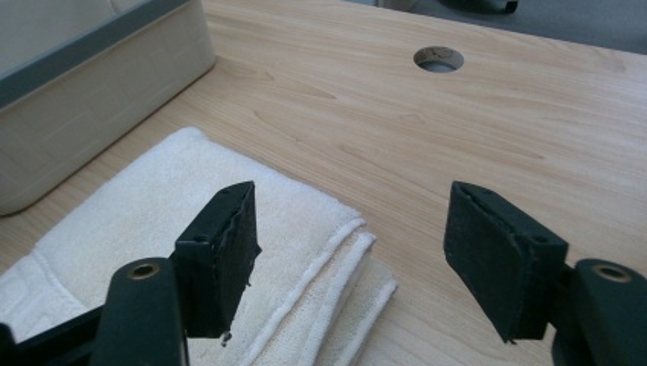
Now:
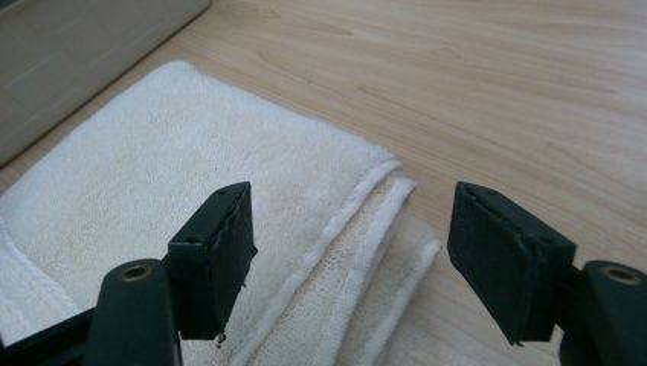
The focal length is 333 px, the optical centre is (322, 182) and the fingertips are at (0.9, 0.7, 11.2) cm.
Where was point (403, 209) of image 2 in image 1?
[365, 257]
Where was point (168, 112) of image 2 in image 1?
[183, 173]
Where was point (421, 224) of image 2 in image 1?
[382, 268]
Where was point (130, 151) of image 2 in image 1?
[152, 206]
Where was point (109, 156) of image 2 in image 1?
[135, 209]
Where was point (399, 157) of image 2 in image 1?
[367, 211]
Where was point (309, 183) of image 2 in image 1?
[293, 236]
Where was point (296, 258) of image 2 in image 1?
[282, 295]
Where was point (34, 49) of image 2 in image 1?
[67, 111]
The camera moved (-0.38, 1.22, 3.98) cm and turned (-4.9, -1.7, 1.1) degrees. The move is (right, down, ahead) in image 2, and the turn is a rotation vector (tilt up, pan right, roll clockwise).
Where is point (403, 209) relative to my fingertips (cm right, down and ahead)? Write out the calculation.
Same point in image 1: (365, 257)
Lens distortion: small
With the camera's turn undone = (365, 257) rotated by (4.9, 1.7, -1.1) degrees = (376, 227)
Disparity in x = 376 - 403 = -27 px
Pixels from centre = 376 - 322 = 54 px
Depth = (focal length * move right - pixels from centre * move ahead) / disparity = (333 * (-0.38) - 54 * 3.98) / (-27) = (-126.54 - 214.92) / (-27) = -341.46 / (-27) = 12.6 cm
Right of the camera = (x - centre x) * depth / focal length = (403 - 322) * 12.6 / 333 = 3.1 cm
Down from the camera = (y - centre y) * depth / focal length = (209 - 182) * 12.6 / 333 = 1.0 cm
Offset = (right, down, depth) - fingertips = (3.1, 1.0, 12.6) - (0.9, 0.7, 11.2) = (2.2, 0.3, 1.4) cm
Between the fingers? maybe
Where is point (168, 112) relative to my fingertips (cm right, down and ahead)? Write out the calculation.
Same point in image 1: (183, 173)
Lens distortion: small
With the camera's turn undone = (183, 173) rotated by (4.9, 1.7, -1.1) degrees = (193, 147)
Disparity in y = 147 - 112 = 35 px
Pixels from centre = 147 - 182 = -35 px
Depth = (focal length * move down - pixels from centre * move ahead) / disparity = (333 * 1.22 - (-35) * 3.98) / 35 = (406.26 - (-139.3)) / 35 = 545.56 / 35 = 15.6 cm
Right of the camera = (x - centre x) * depth / focal length = (168 - 322) * 15.6 / 333 = -7.2 cm
Down from the camera = (y - centre y) * depth / focal length = (112 - 182) * 15.6 / 333 = -3.3 cm
Offset = (right, down, depth) - fingertips = (-7.2, -3.3, 15.6) - (0.9, 0.7, 11.2) = (-8.1, -4.0, 4.4) cm
Between the fingers? no
